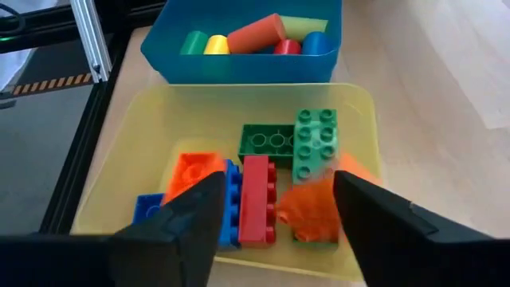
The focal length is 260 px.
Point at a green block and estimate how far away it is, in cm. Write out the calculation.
Location: (314, 143)
Edges: (293, 145), (338, 146)
Apparent span = √((338 − 293)² + (146 − 145)²) = 45 px
Real span ≈ 3.1 cm
Distance from the camera = focal length × real span / apparent span = 260 × 3.1 / 45 = 17.9 cm
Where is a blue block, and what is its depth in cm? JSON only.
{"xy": [231, 198], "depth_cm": 18.5}
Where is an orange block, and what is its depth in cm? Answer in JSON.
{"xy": [314, 211], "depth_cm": 16.6}
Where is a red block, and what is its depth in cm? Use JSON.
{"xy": [255, 198], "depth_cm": 18.1}
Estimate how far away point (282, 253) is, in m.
0.194
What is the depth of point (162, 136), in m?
0.248
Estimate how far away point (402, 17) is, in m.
0.311
